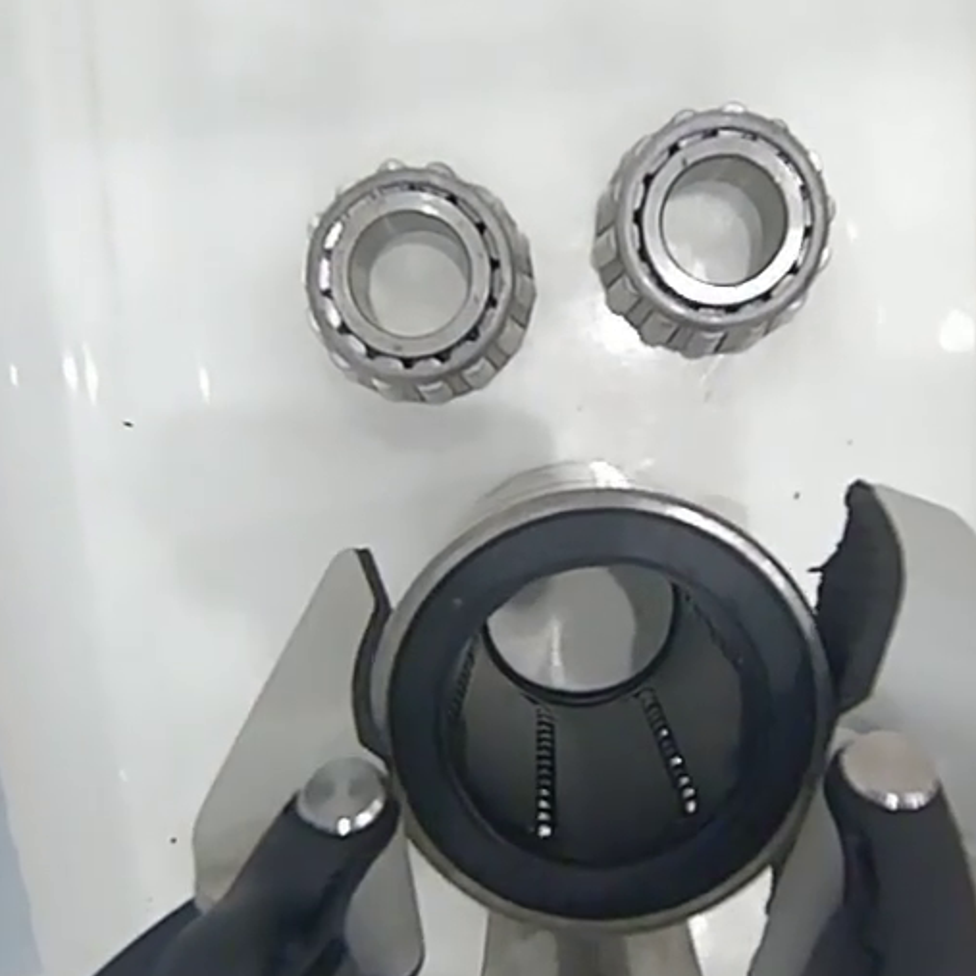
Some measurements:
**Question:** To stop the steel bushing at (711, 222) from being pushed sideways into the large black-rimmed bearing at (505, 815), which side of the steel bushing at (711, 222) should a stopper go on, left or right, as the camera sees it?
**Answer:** left

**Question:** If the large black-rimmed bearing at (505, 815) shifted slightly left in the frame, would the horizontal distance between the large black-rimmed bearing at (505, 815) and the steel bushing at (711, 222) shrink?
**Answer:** no

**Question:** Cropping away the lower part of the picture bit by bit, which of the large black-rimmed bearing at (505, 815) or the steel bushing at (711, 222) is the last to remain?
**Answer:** the steel bushing

